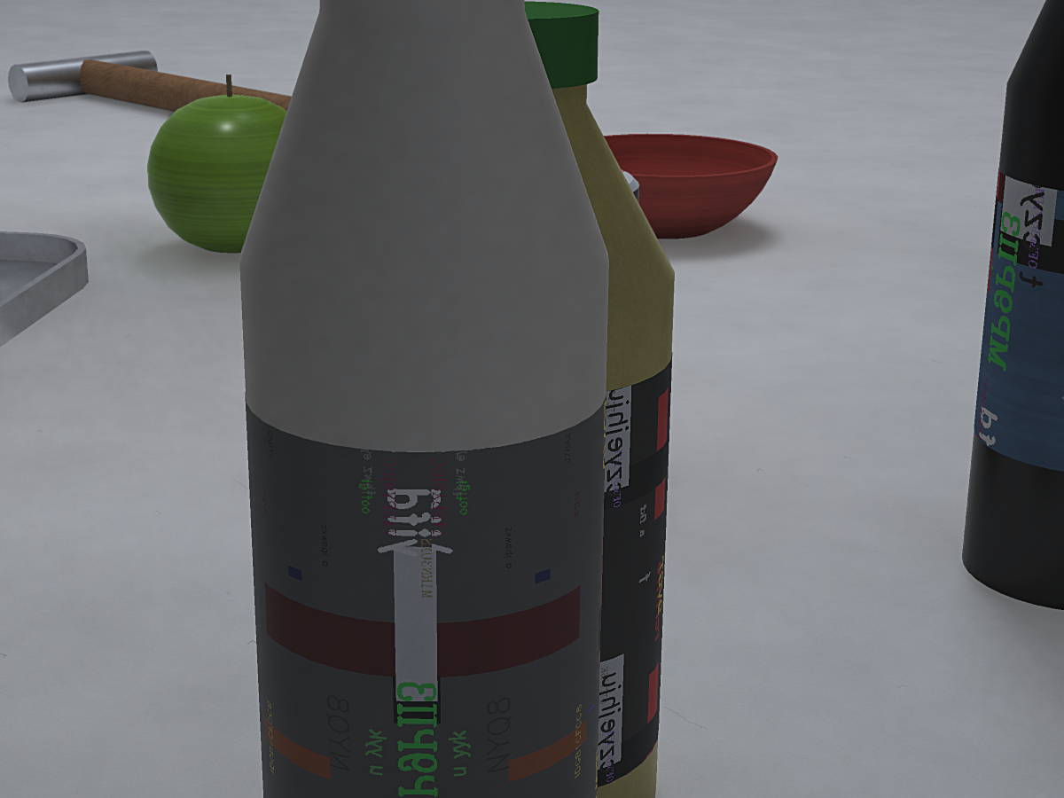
camera to the bowl near 692,195 distance pls
Measure in cm.
85.2
Quick one: depth of the surface at 585,315, in cm?
27.5
What is the Euclidean distance between the bowl near 692,195 and the surface at 966,455, in cm?
29.0
From the camera's point of view, is the surface at 966,455 more than 120 cm away?
No
what is distance of the surface at 551,762 to the camera
Measure in cm.
29.4
i need the depth for the surface at 201,229
Measure in cm.
82.2
Tell me the distance from the camera to the surface at 528,473. Measure in cm.
27.3
